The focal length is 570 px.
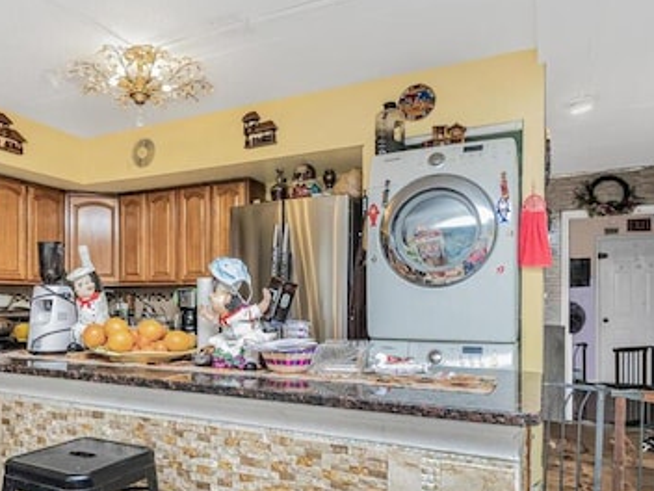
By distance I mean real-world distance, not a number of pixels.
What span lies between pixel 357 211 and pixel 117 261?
221cm

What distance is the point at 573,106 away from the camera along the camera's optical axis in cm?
390

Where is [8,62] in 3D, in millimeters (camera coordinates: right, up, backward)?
(-1711, 980, -2924)

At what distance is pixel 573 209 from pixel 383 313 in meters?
3.34

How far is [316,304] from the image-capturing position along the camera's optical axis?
3374 mm

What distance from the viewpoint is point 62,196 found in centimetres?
434

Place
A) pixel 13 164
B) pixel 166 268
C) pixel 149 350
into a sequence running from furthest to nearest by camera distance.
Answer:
1. pixel 166 268
2. pixel 13 164
3. pixel 149 350

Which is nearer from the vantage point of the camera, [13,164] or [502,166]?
[502,166]

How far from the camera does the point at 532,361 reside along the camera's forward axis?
3.01 meters

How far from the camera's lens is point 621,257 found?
21.4ft

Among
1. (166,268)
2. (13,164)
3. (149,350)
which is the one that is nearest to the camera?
(149,350)

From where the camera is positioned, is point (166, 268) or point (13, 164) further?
point (166, 268)

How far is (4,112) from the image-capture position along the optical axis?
3.59 meters

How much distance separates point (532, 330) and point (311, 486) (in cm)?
193

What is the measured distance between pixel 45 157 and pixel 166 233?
1034 millimetres

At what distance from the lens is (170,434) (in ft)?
5.33

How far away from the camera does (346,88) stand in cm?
349

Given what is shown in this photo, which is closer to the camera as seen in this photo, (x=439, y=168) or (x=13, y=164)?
(x=439, y=168)

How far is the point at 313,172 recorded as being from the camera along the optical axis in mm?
3929

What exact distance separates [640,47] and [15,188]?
3.89 meters

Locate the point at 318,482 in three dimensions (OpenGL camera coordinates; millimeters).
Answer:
(-24, -618, -1427)

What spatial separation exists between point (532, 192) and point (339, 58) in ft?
3.94

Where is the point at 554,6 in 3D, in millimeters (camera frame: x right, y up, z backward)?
(914, 971, -2632)
